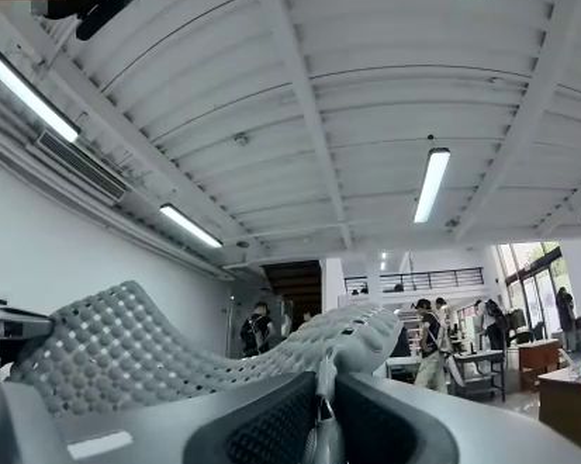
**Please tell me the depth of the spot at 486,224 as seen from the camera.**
approx. 256.0 centimetres

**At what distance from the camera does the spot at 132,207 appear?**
approx. 284.4 centimetres

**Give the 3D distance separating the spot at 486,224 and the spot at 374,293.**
approx. 217.4 centimetres

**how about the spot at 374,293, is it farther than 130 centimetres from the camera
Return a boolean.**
true

